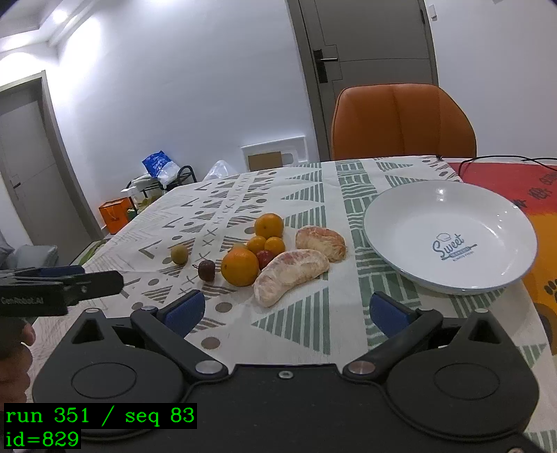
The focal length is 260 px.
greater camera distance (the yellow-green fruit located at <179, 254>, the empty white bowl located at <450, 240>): yellow-green fruit
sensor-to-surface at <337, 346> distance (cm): 19.2
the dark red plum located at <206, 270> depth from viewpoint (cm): 29.2
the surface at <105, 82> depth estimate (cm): 159.5
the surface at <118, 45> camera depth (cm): 141.0
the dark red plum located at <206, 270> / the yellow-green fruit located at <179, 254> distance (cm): 7.0
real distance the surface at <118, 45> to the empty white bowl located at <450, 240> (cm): 250.0
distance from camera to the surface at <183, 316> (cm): 10.8
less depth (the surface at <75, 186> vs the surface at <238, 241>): surface at <238, 241>
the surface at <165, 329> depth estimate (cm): 7.2
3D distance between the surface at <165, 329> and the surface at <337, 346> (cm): 15.7
